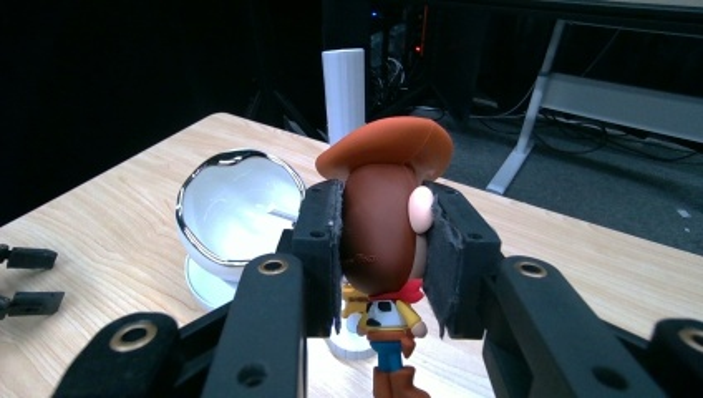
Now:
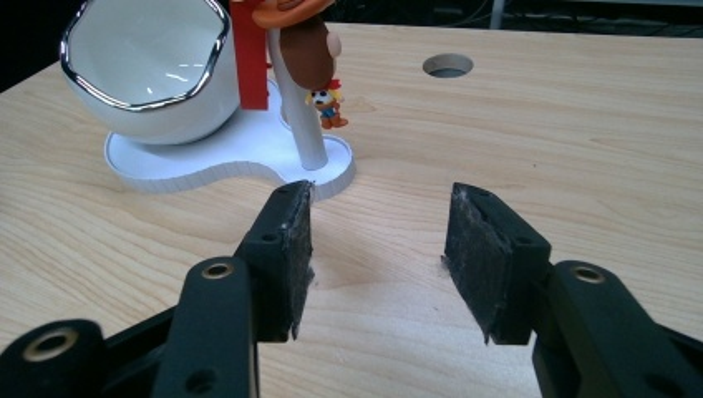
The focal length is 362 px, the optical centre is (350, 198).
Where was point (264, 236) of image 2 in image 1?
on the gripper
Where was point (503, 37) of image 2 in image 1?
[526, 212]
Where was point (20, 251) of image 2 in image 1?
hidden
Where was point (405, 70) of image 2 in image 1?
hidden
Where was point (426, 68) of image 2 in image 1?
hidden
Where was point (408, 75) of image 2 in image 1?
hidden
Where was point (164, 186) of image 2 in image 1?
hidden
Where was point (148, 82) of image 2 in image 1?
[230, 218]
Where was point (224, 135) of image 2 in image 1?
hidden
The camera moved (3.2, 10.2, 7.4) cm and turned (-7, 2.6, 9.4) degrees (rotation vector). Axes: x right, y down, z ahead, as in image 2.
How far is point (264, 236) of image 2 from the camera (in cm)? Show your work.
Match in image 1: it moves with the camera, so can't triangulate
Depth by eye ≈ 7.8 cm
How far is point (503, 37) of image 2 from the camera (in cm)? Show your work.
Match in image 1: (526, 212)
Lens distortion: small
With the camera's turn undone = (526, 212) rotated by (7, -2.6, -9.4) degrees = (504, 141)
Disparity in y = 141 - 37 = 104 px
Pixels from centre = 141 - 198 = -57 px
Depth = (focal length · move down - pixels from centre · move ahead) / disparity = (362 · 10.2 - (-57) · 7.4) / 104 = (3692.4 - (-421.8)) / 104 = 4114.2 / 104 = 39.6 cm
